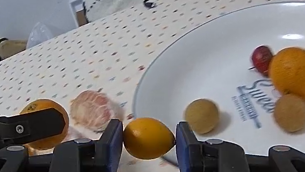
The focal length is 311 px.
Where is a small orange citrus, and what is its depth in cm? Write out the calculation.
Location: (148, 138)
Edges: (149, 118), (149, 159)
Size in the image = 159 − 118 = 41 px
Actual size ≈ 1.8 cm
Distance = focal length × actual size ÷ size in the image = 311 × 1.8 ÷ 41 = 13.7 cm
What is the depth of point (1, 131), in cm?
12.9
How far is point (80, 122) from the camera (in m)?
0.311
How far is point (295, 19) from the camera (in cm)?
27.7
